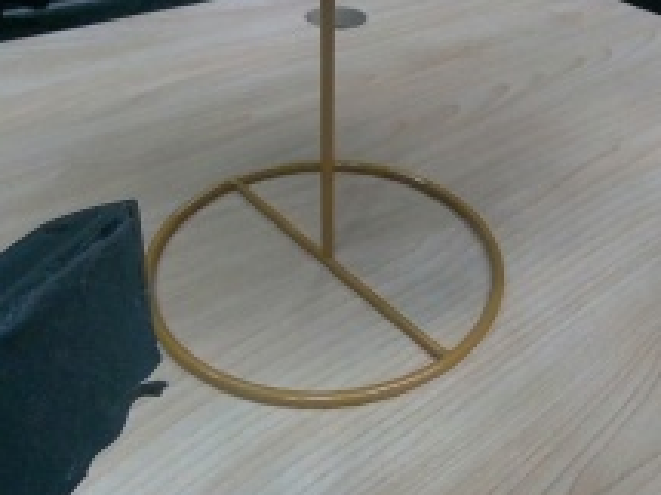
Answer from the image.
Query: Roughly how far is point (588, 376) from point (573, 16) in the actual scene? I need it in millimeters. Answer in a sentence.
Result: As the crow flies, point (588, 376) to point (573, 16) is 399 mm.
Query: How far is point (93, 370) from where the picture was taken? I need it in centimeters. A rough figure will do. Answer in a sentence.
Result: The camera is separated from point (93, 370) by 8 cm.
